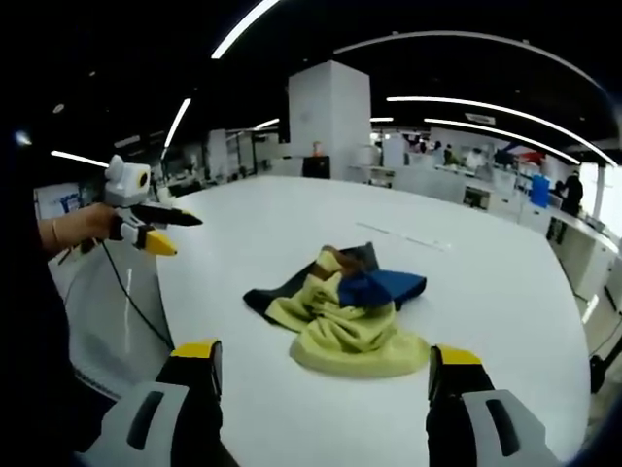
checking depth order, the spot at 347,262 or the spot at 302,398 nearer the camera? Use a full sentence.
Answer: The nearer to the camera, of the spot at 347,262 and the spot at 302,398, is the spot at 302,398.
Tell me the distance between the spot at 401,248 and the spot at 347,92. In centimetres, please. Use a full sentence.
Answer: The straight-line distance between the spot at 401,248 and the spot at 347,92 is 322.4 centimeters.
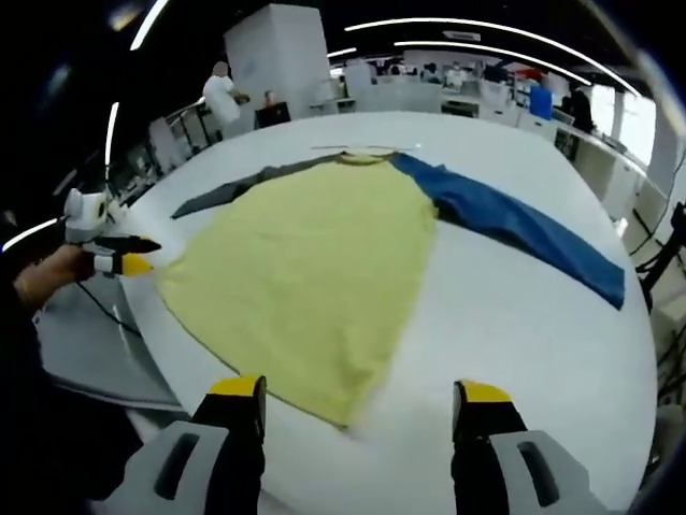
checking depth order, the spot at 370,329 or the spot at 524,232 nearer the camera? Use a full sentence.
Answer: The nearer to the camera, of the spot at 370,329 and the spot at 524,232, is the spot at 370,329.
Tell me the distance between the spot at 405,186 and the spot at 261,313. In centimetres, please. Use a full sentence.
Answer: The straight-line distance between the spot at 405,186 and the spot at 261,313 is 23.9 centimeters.
